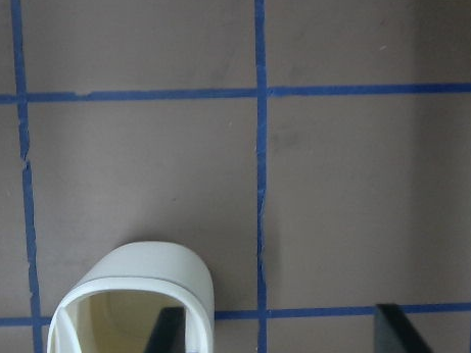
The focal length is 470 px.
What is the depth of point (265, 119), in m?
0.489
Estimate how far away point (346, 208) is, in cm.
50.4
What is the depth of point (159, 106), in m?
0.484
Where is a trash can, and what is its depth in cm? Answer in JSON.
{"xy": [103, 320], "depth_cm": 49.3}
